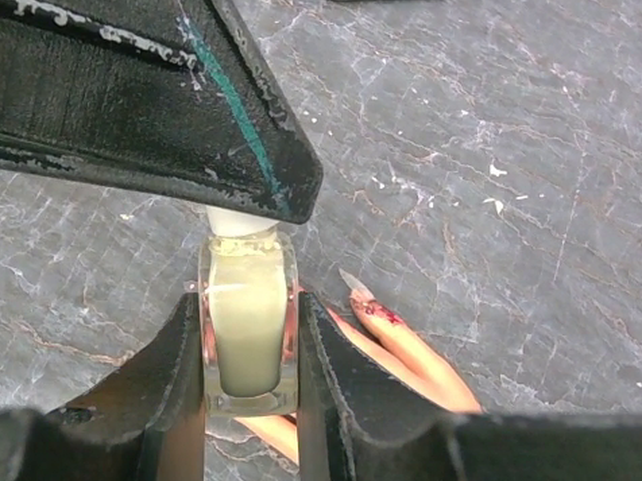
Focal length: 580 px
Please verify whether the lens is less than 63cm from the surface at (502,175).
yep
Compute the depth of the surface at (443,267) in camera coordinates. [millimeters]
around 342mm
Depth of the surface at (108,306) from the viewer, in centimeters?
around 29.9cm
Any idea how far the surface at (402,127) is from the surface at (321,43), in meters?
around 0.083m
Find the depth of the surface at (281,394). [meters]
around 0.124m
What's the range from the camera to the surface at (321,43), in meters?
around 0.399m
